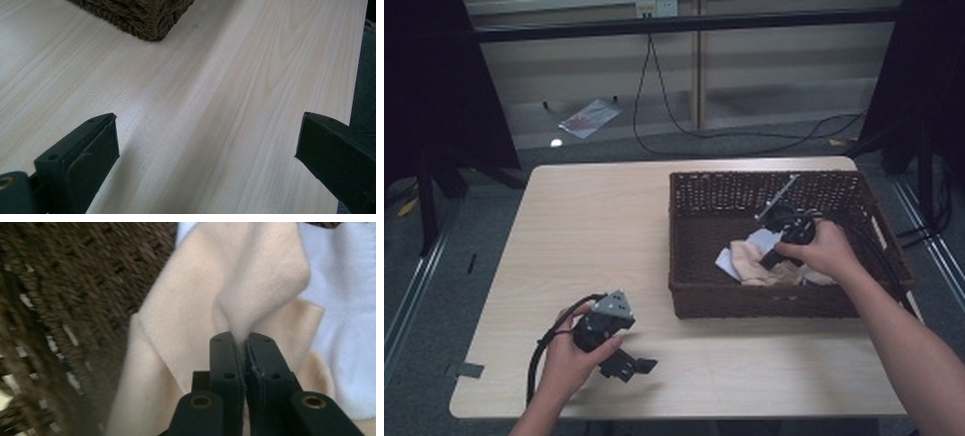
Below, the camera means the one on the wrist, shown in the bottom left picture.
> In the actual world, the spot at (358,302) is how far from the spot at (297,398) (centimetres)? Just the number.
7.5
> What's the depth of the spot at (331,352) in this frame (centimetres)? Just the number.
11.8
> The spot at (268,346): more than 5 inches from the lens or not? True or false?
false
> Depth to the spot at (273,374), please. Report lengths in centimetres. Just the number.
7.8
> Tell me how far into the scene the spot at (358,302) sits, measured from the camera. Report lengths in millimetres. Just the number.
119
